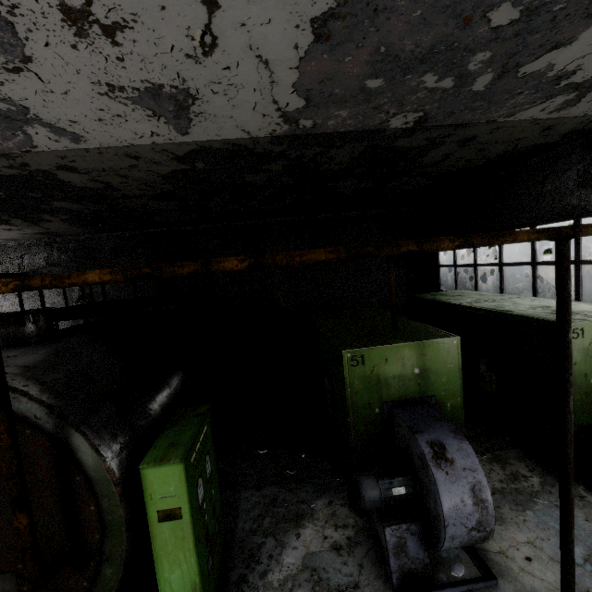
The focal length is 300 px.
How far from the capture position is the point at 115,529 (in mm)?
3223

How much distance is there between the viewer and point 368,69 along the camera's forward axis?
3900 mm

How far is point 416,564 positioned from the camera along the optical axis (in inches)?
158

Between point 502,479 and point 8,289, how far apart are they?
801 centimetres

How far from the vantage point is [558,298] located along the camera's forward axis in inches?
119

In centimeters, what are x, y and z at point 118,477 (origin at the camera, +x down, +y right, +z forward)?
(197, -192, 321)

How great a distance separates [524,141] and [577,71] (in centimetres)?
302

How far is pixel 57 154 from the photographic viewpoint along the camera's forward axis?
5445mm

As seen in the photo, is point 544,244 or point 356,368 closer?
point 356,368

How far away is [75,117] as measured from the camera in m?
4.33

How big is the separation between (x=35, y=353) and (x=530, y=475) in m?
8.54

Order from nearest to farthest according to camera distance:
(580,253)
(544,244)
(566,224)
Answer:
(580,253), (566,224), (544,244)

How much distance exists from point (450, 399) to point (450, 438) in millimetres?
1173

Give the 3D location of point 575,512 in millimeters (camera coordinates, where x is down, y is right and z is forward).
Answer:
(3547, 4575, 4840)

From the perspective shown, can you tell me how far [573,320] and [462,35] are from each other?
496 cm

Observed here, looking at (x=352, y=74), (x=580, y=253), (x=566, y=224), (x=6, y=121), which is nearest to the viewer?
(x=352, y=74)

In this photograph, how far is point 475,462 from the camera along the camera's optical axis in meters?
3.82

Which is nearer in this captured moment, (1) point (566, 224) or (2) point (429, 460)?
(2) point (429, 460)

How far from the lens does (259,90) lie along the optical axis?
4.11 meters

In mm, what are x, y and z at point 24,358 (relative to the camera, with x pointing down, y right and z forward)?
(759, -3300, 3598)

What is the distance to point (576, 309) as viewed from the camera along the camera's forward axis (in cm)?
612

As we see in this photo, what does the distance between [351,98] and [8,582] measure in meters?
7.38

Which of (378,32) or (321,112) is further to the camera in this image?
(321,112)
